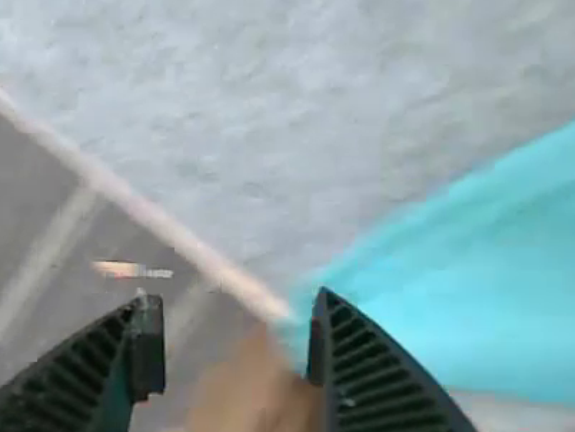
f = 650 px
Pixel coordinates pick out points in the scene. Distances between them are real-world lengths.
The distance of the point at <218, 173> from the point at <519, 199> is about 101 mm.
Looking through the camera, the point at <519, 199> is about 222 mm away.
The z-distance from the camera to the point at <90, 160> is 244 mm.
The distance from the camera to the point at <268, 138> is 229 mm.
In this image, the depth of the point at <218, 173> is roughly 236 mm.
